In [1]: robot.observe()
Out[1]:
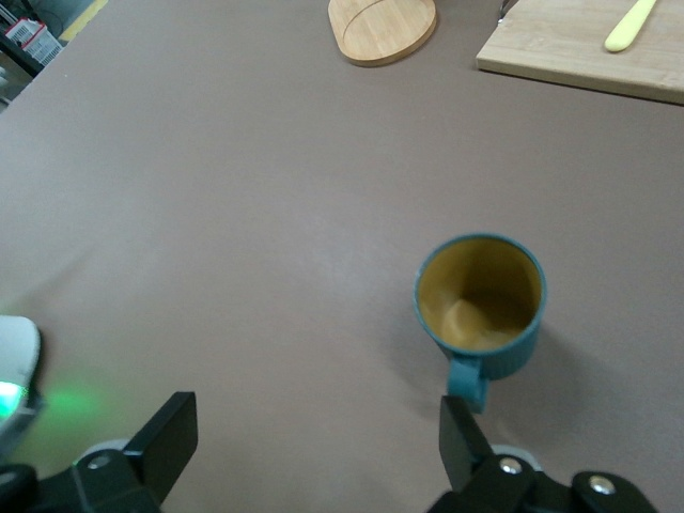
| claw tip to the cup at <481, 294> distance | 23.0cm |
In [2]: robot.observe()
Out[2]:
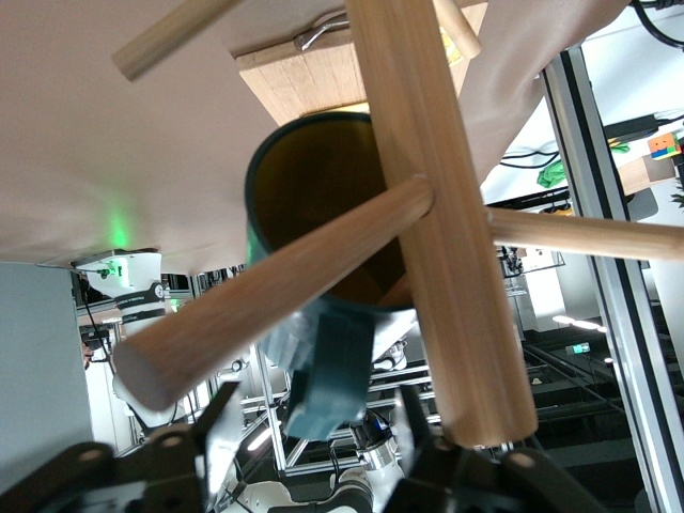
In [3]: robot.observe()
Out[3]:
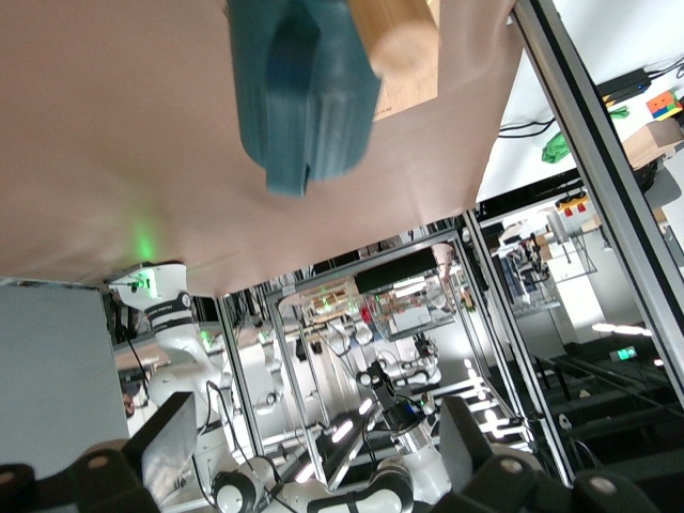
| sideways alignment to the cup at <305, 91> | left: 0.7cm |
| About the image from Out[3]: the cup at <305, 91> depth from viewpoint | 17.5cm |
